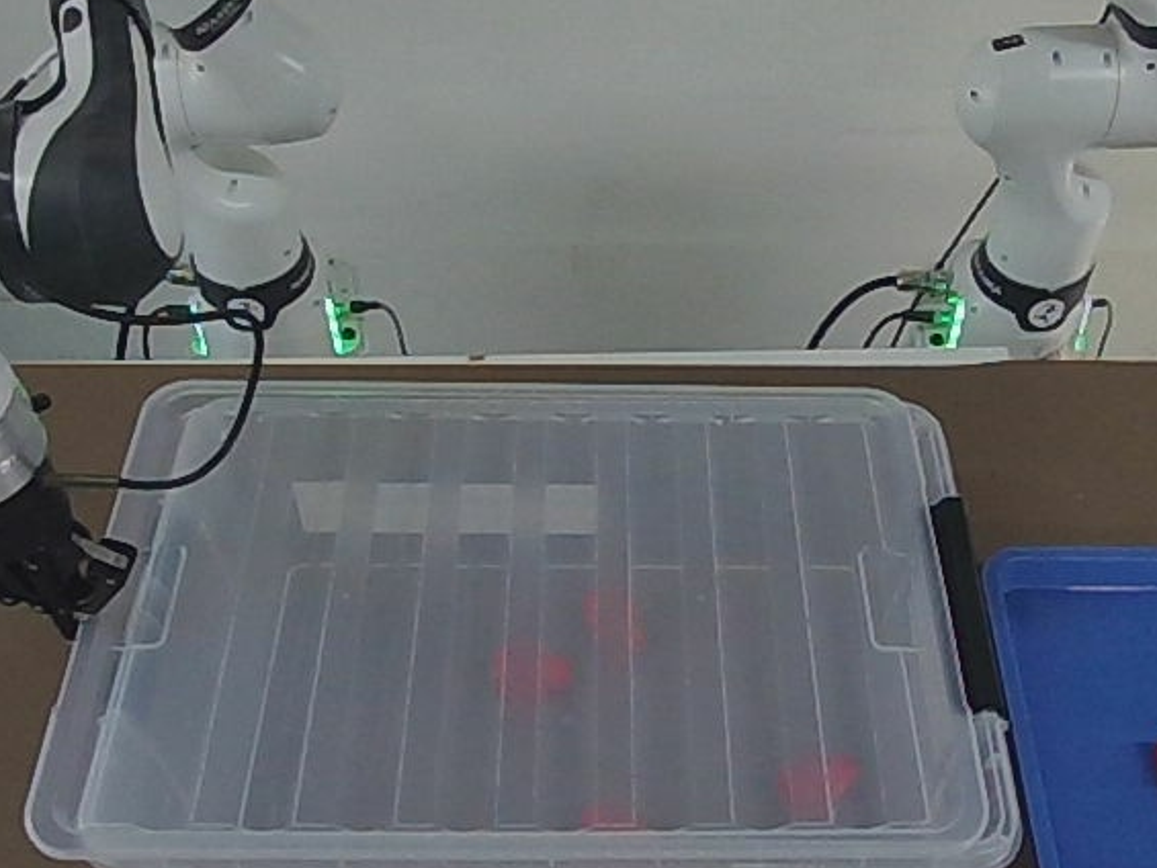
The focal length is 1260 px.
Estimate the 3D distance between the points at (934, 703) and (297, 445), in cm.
50.0
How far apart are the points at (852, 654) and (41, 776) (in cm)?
52.0
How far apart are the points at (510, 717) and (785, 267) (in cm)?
132.1
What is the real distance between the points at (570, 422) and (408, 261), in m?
1.056
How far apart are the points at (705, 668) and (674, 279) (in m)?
1.249
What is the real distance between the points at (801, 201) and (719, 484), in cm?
106.3
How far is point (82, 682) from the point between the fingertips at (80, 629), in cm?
5.4
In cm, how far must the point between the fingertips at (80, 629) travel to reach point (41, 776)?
12.0
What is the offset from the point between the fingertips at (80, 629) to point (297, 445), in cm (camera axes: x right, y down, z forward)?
12.1, -13.6, 9.2
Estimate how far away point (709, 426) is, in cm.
96.6
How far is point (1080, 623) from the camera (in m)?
1.069
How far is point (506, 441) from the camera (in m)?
0.949
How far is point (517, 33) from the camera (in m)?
1.618
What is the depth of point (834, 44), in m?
1.648
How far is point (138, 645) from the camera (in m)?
0.836
